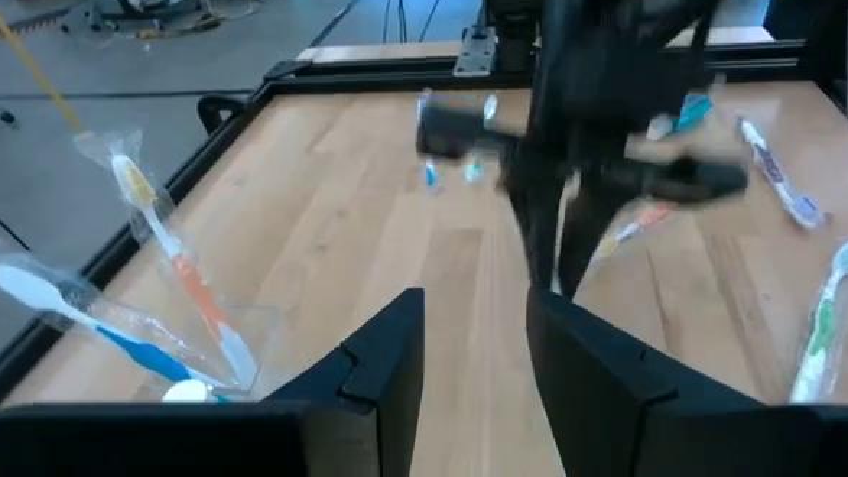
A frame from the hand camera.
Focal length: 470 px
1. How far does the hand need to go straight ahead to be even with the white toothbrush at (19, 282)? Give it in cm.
11.0 centimetres.
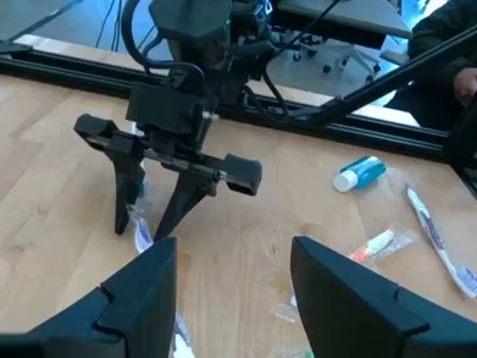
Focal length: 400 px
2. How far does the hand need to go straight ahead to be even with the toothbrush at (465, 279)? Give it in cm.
23.0 centimetres.
